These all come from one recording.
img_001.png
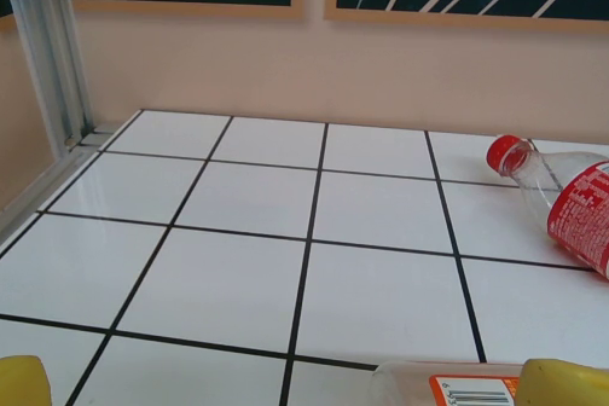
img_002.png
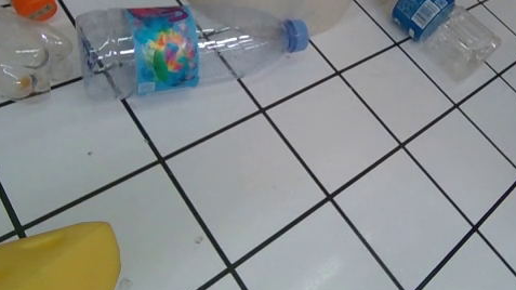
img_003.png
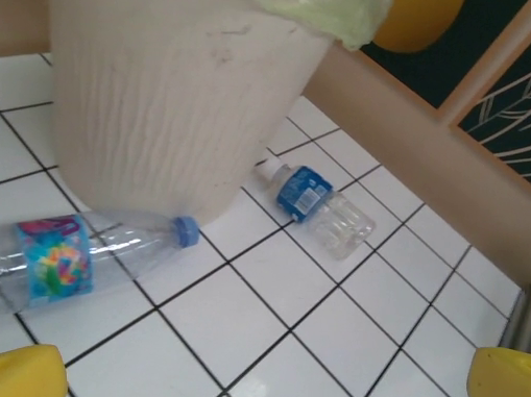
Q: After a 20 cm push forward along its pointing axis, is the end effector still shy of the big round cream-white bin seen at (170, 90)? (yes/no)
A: yes
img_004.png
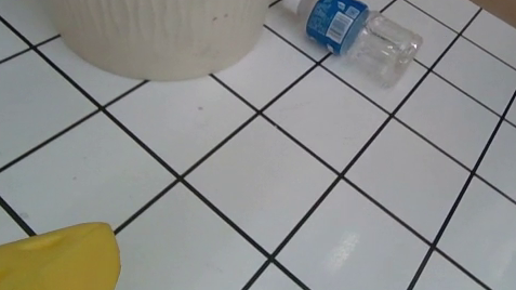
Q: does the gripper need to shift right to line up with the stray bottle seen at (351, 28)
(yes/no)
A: yes
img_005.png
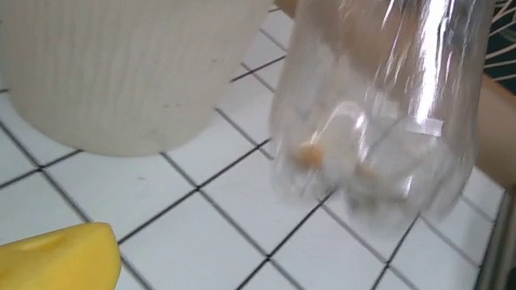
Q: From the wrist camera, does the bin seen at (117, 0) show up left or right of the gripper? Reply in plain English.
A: The side of the gripper that the bin seen at (117, 0) is on is the left.
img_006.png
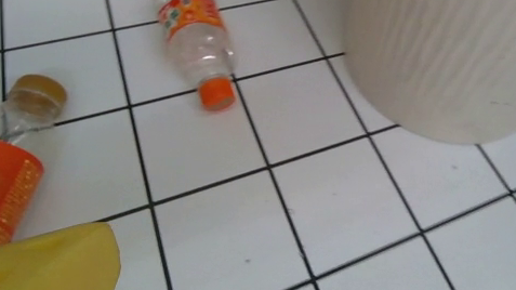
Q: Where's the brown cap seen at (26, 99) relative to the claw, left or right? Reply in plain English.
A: Aligning the TCP with the brown cap seen at (26, 99) requires a shift to the left.
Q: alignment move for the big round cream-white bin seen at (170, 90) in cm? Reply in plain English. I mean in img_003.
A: Before approaching the big round cream-white bin seen at (170, 90), the arm must first move 7.0 cm to the left and 2.0 cm up.
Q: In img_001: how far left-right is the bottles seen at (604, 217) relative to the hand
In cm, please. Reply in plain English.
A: Compared with the fingertips, the bottles seen at (604, 217) sits off to the side by 19.0 cm to the right.
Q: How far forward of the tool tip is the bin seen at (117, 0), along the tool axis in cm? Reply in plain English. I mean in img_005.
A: Only counting the approach direction, the bin seen at (117, 0) is forward of the fingertip plane by 22.1 cm.
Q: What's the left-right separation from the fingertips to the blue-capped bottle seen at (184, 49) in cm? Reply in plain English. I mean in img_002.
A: Lining my fingers up with the blue-capped bottle seen at (184, 49) takes a sideways move of 10.9 cm to the left.
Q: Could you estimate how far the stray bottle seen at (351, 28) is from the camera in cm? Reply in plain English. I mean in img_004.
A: The stray bottle seen at (351, 28) has a depth from the camera of 45.3 cm.
